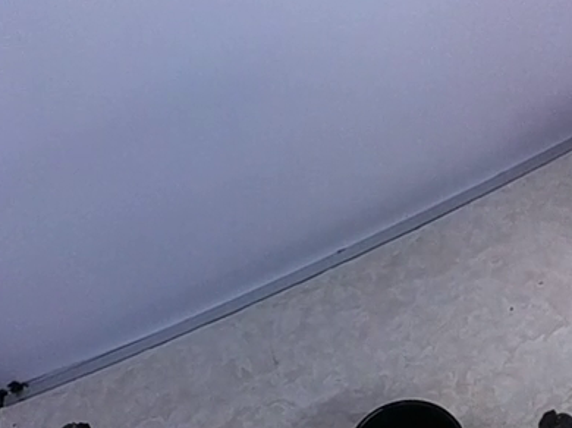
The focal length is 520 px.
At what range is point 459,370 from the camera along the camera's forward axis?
462 millimetres

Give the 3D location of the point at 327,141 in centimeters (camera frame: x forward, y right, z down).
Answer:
(57.2, 4.6, -8.1)

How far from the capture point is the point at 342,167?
597 millimetres

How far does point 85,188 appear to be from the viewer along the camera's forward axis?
0.521 m

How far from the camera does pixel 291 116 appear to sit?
543 mm

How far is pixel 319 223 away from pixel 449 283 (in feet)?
0.582

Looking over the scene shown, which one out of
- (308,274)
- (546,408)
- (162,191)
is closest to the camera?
(546,408)

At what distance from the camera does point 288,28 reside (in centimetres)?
48.8

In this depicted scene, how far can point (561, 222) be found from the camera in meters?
0.550

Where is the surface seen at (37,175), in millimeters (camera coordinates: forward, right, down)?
(498, -259, -39)

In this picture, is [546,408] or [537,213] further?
[537,213]

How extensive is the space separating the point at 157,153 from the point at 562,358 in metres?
0.450

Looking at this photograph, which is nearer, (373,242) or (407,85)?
(407,85)

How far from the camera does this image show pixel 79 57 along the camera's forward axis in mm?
446

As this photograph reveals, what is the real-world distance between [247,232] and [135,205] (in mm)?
136

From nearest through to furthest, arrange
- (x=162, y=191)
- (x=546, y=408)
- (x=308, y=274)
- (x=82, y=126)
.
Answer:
(x=546, y=408) < (x=82, y=126) < (x=162, y=191) < (x=308, y=274)

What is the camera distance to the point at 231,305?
24.89 inches

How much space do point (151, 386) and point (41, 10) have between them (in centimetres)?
41.6

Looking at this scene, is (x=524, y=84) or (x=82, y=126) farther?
(x=524, y=84)

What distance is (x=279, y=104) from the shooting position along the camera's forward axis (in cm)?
53.2

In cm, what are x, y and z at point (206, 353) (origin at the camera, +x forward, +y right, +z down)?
(57.7, -9.2, 16.0)

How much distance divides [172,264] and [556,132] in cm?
55.4

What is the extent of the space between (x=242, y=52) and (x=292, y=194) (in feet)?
0.593
